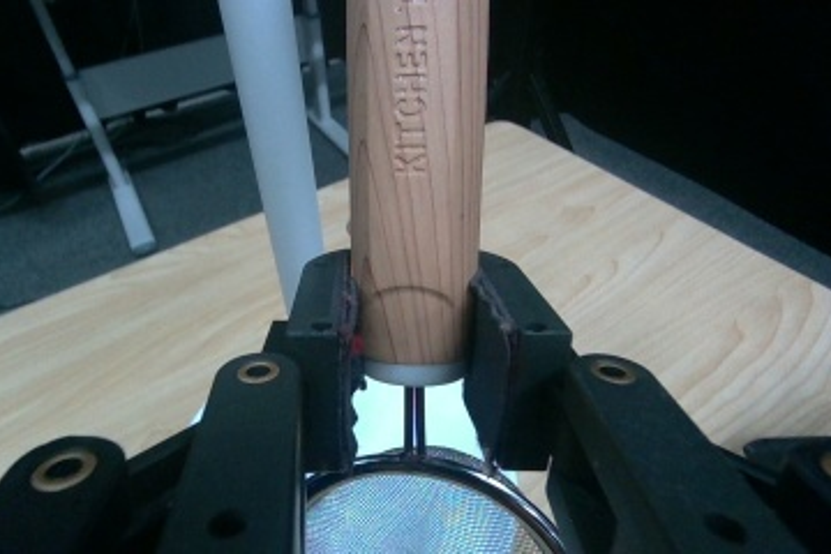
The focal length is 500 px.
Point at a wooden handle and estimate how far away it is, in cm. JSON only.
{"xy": [416, 47], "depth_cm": 8.1}
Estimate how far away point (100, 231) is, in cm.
151.1
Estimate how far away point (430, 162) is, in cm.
8.5
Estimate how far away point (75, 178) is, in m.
1.724
